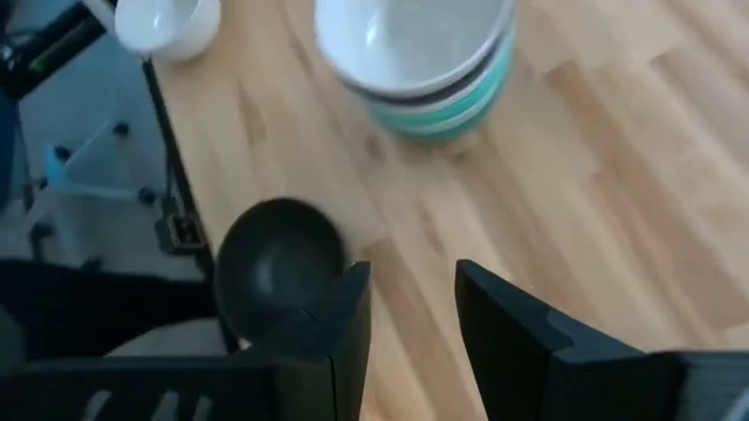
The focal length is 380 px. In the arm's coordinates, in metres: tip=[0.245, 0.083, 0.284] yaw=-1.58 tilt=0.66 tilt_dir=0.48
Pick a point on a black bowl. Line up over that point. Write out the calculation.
Black bowl: at (282, 259)
Going straight down, the gripper lands at: (493, 288)
Error right in the picture: about -0.235 m
Error up in the picture: about 0.035 m
Picture right, in the arm's axes = (cos(yaw), sin(yaw)) = (cos(-1.58), sin(-1.58)) = (-0.009, -1.000)
Picture up, in the arm's axes = (-sin(yaw), cos(yaw)) = (1.000, -0.009)
Move = error right * picture right + error up * picture up = -0.235 * (-0.009, -1.000) + 0.035 * (1.000, -0.009) = (0.037, 0.235) m
New position = tip + move = (0.245, 0.083) + (0.037, 0.235) = (0.282, 0.318) m
Distance to move = sqrt(0.037^2 + 0.235^2) = 0.238 m
Already lined up (within 0.02 m)? 0.238 >= 0.02, so no
